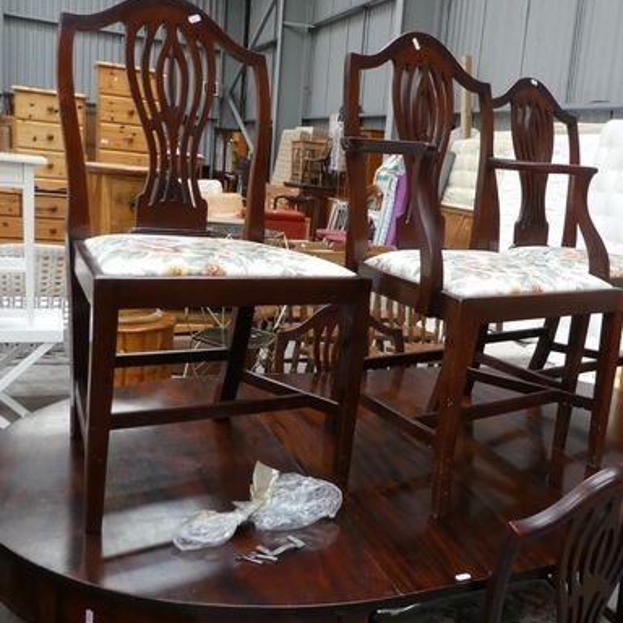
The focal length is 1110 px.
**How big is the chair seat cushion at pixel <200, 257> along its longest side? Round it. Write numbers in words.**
Fifty centimetres

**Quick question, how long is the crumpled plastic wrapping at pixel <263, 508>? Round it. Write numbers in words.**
Thirty-two centimetres

